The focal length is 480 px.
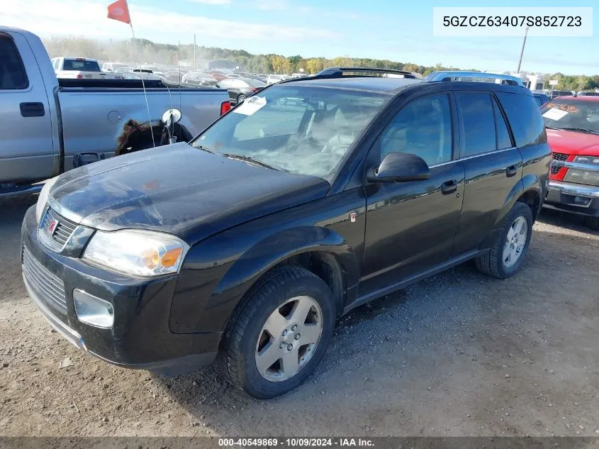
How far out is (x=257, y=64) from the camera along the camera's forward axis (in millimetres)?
69812

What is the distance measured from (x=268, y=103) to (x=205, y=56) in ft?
202

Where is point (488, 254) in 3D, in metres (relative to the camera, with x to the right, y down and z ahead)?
(1.77, 0.28, 4.45)

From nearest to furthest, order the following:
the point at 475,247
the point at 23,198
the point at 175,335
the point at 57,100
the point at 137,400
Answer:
the point at 175,335
the point at 137,400
the point at 475,247
the point at 57,100
the point at 23,198

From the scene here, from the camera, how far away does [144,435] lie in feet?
8.18

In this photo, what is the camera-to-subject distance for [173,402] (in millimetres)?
2746

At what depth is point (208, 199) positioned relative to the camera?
257cm

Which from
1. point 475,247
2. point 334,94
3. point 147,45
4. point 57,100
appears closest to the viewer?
point 334,94

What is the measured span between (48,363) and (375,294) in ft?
7.13

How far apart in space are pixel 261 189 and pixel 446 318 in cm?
208

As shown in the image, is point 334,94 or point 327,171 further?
point 334,94

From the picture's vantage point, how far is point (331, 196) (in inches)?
111

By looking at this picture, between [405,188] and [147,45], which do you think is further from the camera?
[147,45]

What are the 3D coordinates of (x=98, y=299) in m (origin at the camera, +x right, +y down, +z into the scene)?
(-0.95, 0.35, 2.25)

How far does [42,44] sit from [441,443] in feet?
18.0

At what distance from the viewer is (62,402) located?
2682 mm

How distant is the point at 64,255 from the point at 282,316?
1197 millimetres

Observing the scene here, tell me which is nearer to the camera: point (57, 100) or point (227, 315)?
point (227, 315)

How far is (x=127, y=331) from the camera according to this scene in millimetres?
2213

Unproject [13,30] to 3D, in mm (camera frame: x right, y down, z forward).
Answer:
(-3015, -2037, 5008)

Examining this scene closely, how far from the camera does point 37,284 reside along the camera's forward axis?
105 inches

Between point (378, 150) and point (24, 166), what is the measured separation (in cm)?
393

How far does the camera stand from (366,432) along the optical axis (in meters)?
2.62
